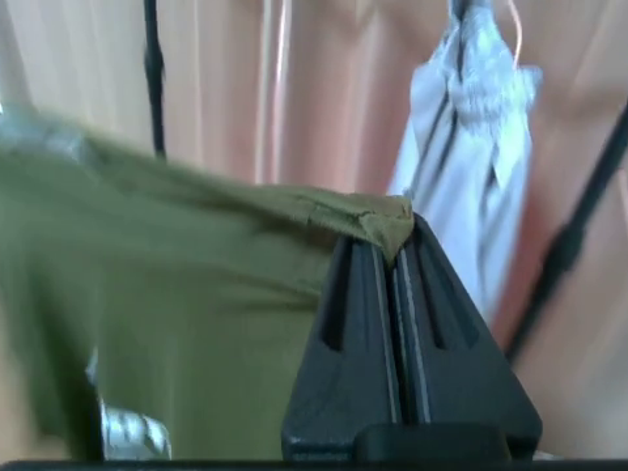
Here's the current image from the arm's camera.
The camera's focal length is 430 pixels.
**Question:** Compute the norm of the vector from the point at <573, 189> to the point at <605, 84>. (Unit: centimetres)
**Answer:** about 15.4 cm

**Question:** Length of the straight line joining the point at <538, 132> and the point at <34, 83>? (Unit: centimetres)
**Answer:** about 123.4 cm

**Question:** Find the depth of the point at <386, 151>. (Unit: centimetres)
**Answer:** about 77.3 cm

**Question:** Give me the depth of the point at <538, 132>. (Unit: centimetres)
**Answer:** about 61.8 cm

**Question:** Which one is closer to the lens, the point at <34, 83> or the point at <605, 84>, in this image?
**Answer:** the point at <605, 84>

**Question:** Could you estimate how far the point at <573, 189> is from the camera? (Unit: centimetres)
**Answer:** about 61.2 cm

